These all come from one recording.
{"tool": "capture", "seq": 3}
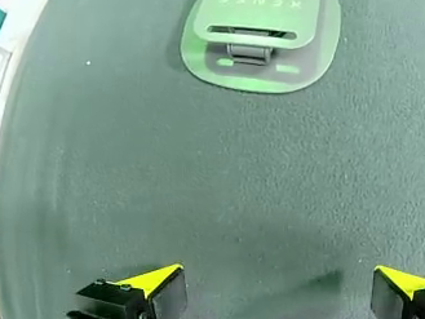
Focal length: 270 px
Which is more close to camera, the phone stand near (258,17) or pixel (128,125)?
phone stand near (258,17)

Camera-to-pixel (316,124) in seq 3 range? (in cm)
11.8

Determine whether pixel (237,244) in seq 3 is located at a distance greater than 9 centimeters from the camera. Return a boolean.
True

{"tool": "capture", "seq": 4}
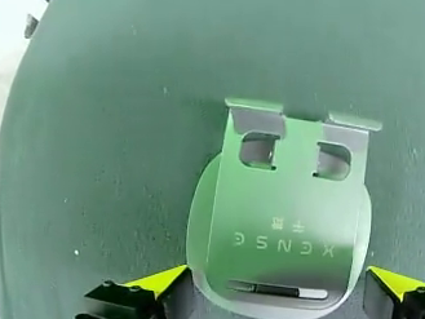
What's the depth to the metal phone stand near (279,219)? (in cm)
10.0

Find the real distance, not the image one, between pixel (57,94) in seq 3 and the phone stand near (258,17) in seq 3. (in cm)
14.1

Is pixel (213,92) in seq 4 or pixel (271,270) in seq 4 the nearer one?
pixel (271,270) in seq 4

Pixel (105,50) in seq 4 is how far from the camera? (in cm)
14.8

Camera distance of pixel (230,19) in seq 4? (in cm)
13.5

